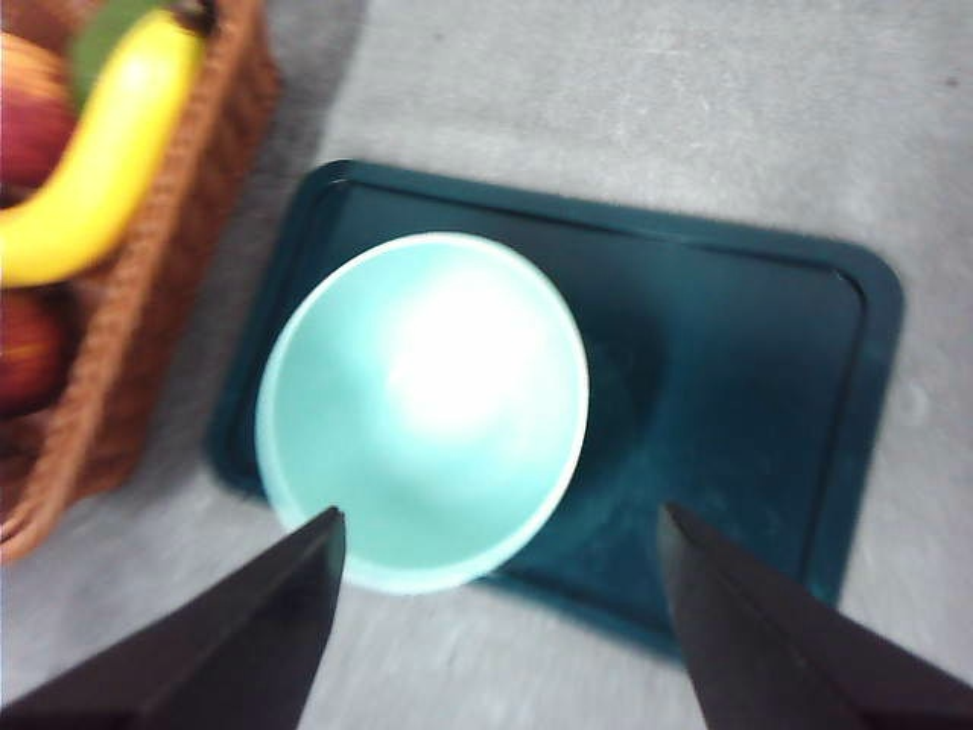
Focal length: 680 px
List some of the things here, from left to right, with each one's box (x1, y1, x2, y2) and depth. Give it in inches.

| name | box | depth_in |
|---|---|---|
| brown wicker basket | [0, 0, 280, 561] | 11.0 |
| yellow banana | [0, 9, 205, 287] | 11.7 |
| red apple | [0, 290, 71, 417] | 12.4 |
| red apple | [0, 32, 76, 187] | 12.6 |
| green fruit | [68, 0, 164, 110] | 12.5 |
| dark teal tray | [208, 161, 903, 651] | 10.3 |
| light turquoise bowl | [255, 233, 588, 593] | 11.6 |

